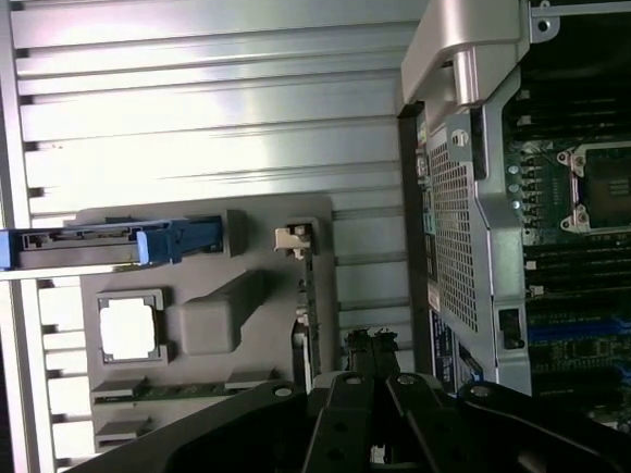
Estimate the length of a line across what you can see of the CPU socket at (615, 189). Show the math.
Physical size ≈ 7.5 cm
Opposite edges: (613, 142), (618, 232)
Size in pixels = √((618 − 613)² + (232 − 142)²) = 90 px
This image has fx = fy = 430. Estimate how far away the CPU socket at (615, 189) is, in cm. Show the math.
Distance from the camera = focal length × physical size ÷ size in pixels = 430 × 7.5 ÷ 90 = 35.8 cm
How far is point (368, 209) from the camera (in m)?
0.37
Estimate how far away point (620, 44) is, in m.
0.27
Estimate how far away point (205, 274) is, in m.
0.37
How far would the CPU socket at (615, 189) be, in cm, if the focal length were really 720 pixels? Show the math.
Distance from the camera = focal length × physical size ÷ size in pixels = 720 × 7.5 ÷ 90 = 60.0 cm
